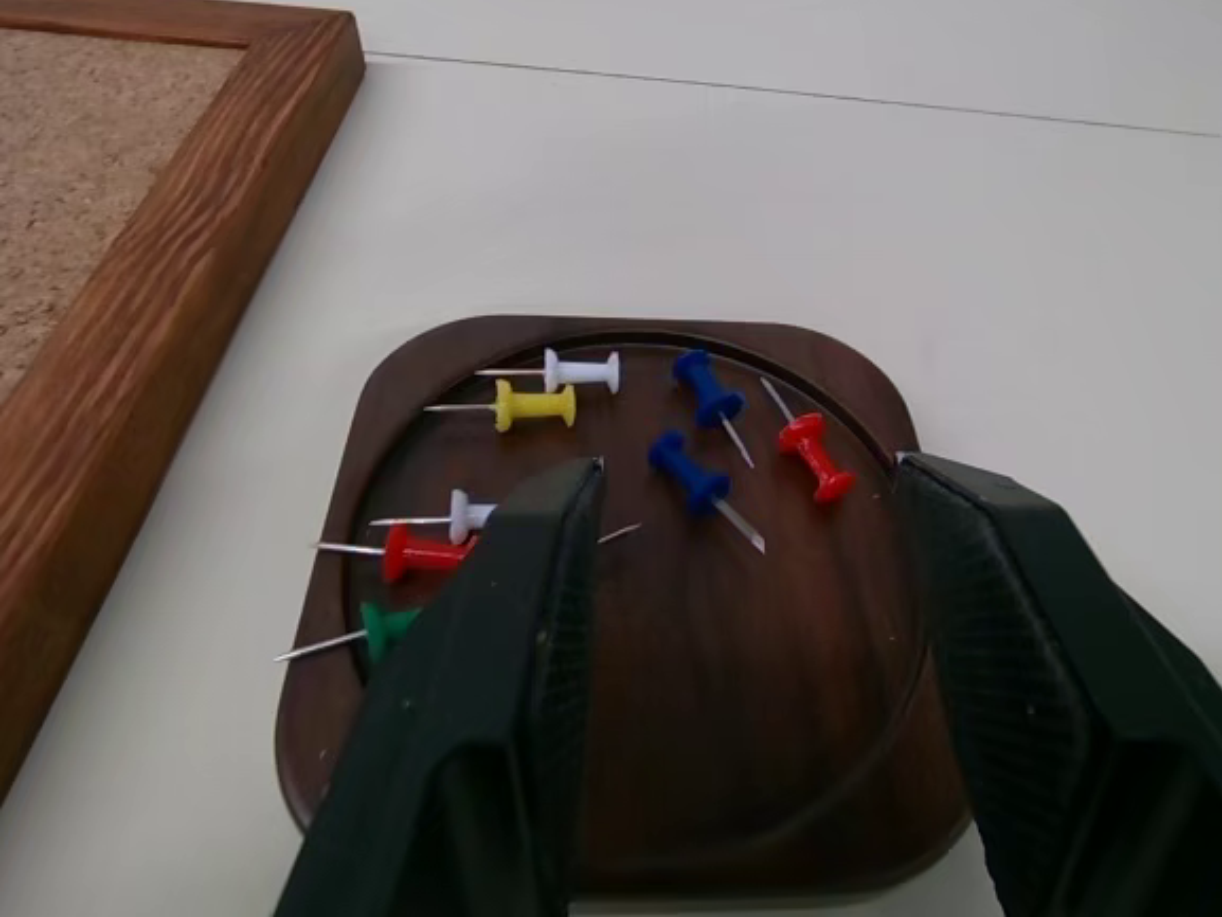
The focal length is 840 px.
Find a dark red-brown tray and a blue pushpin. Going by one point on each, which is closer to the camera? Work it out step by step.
Dark red-brown tray: at (769, 748), depth ≈ 12.0 cm
Blue pushpin: at (708, 488), depth ≈ 14.4 cm
Comparison: 12.0 < 14.4
Closer to the camera: dark red-brown tray
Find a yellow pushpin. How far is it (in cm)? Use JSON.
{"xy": [511, 407], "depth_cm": 15.0}
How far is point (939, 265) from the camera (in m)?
0.197
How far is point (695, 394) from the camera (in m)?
0.158
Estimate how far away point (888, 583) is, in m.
0.139
